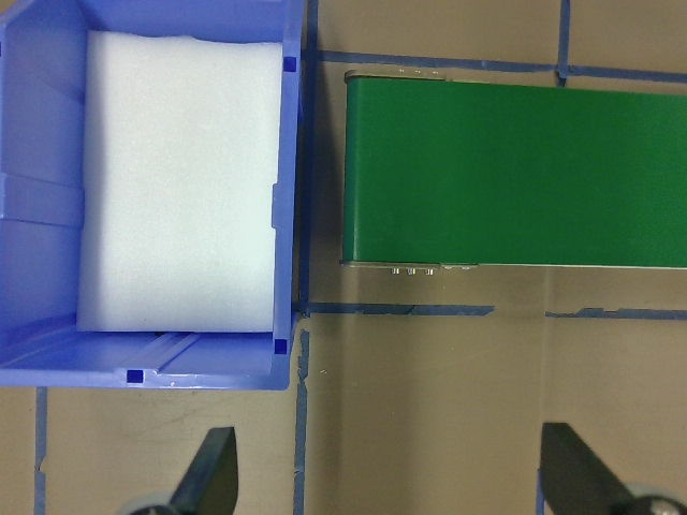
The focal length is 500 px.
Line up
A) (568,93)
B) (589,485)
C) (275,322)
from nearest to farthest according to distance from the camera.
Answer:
(589,485)
(275,322)
(568,93)

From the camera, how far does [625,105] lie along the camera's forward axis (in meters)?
0.42

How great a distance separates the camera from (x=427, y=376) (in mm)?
481

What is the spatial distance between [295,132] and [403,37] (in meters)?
0.20

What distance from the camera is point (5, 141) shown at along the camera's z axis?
1.084 ft

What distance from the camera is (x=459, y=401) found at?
0.48m

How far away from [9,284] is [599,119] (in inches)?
18.46

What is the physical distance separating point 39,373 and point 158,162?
0.19m

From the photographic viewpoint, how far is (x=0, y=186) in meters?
0.33

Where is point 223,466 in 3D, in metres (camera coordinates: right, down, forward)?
(-0.032, 0.053, 0.126)

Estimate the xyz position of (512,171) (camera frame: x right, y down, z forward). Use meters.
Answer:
(0.137, -0.072, 0.412)

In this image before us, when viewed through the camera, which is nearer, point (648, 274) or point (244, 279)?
point (244, 279)

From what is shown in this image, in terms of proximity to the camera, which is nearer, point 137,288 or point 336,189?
point 137,288

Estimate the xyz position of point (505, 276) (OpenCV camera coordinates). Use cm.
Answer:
(15.3, 1.8, 48.2)

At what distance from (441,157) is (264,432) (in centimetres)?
30.3

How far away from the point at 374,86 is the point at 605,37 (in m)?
0.25

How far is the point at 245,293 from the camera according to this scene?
437 mm

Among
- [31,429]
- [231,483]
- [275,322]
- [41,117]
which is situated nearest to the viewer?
[231,483]

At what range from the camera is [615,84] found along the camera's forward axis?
0.48 meters

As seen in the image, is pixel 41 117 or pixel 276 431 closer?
pixel 41 117

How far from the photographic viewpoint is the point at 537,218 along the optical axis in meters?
0.41

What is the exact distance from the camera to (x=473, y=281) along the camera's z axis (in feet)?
1.58

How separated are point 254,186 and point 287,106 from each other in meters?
0.12
